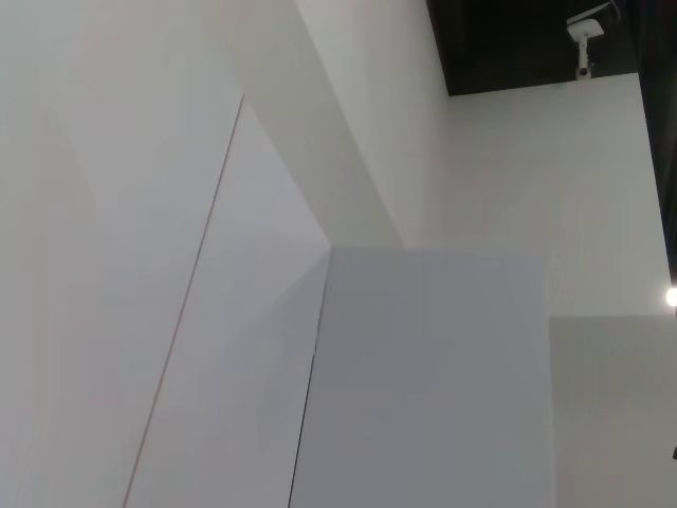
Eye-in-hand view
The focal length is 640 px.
1. What depth does the camera see point [647, 309] at? Tell me briefly.
The camera is separated from point [647, 309] by 198.3 cm.
2. Compare the depth of the dark strip @ [529, 42] and the pale grey flat panel @ [434, 380]; which is closer to the camera? Use a full sentence.
The nearer to the camera, of the dark strip @ [529, 42] and the pale grey flat panel @ [434, 380], is the pale grey flat panel.
3. Say how much deeper point [476, 102] sits than point [421, 338]. Tell me briefly.
The extra depth of point [476, 102] over point [421, 338] is 154.1 cm.
4. Which object, point [502, 112] or point [474, 279], has more distance to the camera? Use a full sentence.
In this photo, of point [502, 112] and point [474, 279], the more distant one is point [502, 112].
5. distance from camera to point [221, 248]? Tell me briefly.
In camera coordinates, point [221, 248] has a depth of 84.4 cm.
